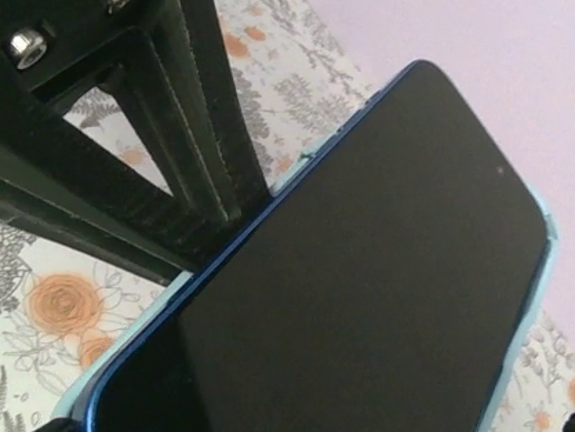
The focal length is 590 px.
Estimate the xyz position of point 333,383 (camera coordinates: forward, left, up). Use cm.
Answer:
(11.1, -0.9, -3.2)

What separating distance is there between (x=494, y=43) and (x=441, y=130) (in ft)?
1.33

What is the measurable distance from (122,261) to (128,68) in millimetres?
45

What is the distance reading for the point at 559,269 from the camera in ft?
1.73

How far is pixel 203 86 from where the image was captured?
0.12 m

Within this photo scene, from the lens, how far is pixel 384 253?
132 mm

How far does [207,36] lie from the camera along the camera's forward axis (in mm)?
124

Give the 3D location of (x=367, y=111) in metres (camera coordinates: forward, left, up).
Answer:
(0.148, -0.020, 0.026)

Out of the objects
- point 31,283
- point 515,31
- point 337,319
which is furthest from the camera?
point 515,31

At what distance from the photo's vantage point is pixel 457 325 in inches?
5.42

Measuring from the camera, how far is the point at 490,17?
1.704 ft

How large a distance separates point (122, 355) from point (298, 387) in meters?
0.03

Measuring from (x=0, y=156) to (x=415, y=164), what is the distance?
9.5 cm

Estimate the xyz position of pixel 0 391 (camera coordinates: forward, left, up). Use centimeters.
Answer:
(31.4, 15.0, -9.2)

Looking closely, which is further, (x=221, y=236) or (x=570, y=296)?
(x=570, y=296)

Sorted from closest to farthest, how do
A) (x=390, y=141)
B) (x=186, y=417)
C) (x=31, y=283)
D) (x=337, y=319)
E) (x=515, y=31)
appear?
1. (x=186, y=417)
2. (x=337, y=319)
3. (x=390, y=141)
4. (x=31, y=283)
5. (x=515, y=31)

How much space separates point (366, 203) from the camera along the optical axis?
0.442ft

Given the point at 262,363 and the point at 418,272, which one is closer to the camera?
the point at 262,363

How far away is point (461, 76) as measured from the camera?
0.56 metres

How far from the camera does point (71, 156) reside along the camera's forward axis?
0.346ft

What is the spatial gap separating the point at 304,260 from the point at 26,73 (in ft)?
0.20

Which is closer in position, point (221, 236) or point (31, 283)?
point (221, 236)

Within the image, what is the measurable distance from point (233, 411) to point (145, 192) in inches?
1.73
